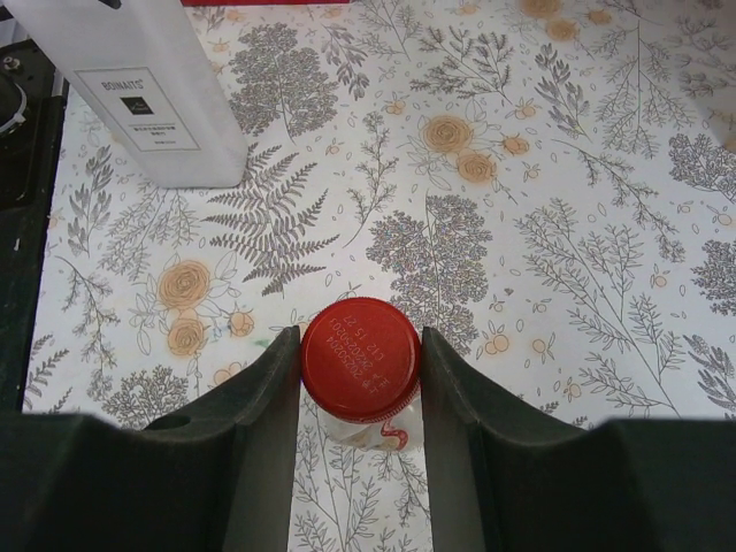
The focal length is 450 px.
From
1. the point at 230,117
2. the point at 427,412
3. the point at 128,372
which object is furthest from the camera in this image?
the point at 230,117

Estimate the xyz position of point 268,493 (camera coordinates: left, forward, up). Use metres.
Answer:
(0.019, 0.086, -0.041)

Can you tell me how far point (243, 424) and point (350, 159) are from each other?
319 millimetres

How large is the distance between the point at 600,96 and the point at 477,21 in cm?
13.8

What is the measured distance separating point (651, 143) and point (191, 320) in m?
0.372

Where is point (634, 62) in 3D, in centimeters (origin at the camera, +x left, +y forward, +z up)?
(-22.9, 38.5, 18.8)

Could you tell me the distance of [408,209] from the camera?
34.2 centimetres

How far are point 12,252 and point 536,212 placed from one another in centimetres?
41.5

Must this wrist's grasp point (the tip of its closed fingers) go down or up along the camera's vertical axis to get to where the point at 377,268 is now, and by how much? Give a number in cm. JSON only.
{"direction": "up", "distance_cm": 2.8}

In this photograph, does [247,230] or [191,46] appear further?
[247,230]

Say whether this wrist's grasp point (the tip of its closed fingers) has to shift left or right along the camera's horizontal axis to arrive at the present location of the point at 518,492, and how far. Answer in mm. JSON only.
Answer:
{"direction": "right", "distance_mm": 20}

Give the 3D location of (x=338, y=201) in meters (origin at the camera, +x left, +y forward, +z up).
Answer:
(0.023, 0.350, 0.061)

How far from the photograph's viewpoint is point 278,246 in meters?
0.338

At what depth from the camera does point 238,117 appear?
39.7 centimetres

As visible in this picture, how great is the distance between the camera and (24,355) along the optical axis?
12.75 inches

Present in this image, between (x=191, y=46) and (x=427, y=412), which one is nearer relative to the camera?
(x=427, y=412)

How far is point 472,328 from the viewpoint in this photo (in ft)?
0.982

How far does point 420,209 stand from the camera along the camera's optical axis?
0.341 meters

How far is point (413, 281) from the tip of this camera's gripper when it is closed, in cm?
17.2

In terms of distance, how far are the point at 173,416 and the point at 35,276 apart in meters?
0.357

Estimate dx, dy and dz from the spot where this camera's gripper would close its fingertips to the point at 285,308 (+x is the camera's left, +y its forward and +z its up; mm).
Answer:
(56, 168, 0)

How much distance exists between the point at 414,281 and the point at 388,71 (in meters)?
0.208

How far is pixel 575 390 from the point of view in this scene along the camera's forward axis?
0.277 meters

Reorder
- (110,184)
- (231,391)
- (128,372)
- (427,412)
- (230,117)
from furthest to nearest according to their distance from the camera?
(110,184)
(230,117)
(128,372)
(427,412)
(231,391)

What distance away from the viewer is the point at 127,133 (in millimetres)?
307

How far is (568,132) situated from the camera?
359 mm

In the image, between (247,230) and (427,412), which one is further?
(247,230)
